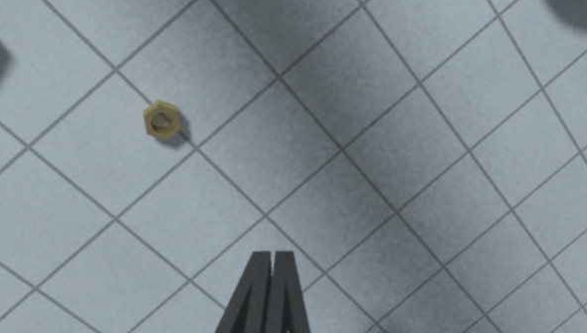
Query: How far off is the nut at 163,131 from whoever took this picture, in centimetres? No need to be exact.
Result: 19 centimetres
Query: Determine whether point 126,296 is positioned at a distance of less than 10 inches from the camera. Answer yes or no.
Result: yes
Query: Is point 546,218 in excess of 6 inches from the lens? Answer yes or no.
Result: yes
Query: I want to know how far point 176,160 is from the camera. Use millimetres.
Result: 195 millimetres
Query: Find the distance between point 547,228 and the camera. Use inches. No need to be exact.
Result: 10 inches
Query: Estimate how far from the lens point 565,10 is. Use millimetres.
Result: 206 millimetres
